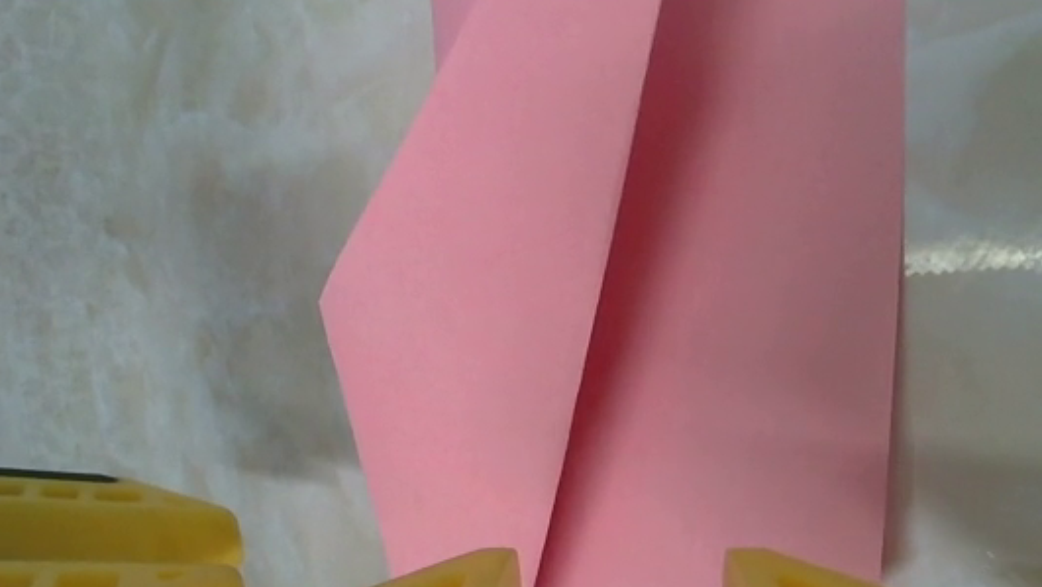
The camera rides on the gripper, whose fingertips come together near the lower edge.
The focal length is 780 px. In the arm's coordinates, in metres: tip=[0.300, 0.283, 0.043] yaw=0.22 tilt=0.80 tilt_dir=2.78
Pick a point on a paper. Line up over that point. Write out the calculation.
Paper: pixel (732, 407)
Where the gripper would land: (764, 514)
Gap right in the image ~ -0.005 m
Gap up in the image ~ 0.016 m
Image right, in the arm's axes = (cos(yaw), sin(yaw)) = (cos(0.22), sin(0.22)) = (0.976, 0.218)
Image up, in the arm's axes = (-sin(yaw), cos(yaw)) = (-0.218, 0.976)
Move = gap right * image right + gap up * image up = -0.005 * (0.976, 0.218) + 0.016 * (-0.218, 0.976) = (-0.008, 0.015) m
Goal = tip + move = (0.300, 0.283) + (-0.008, 0.015) = (0.292, 0.298) m
Length of the move = sqrt((-0.008)**2 + 0.015**2) = 0.017 m
Already lined up (within 0.02 m)? 0.017 < 0.02, so yes
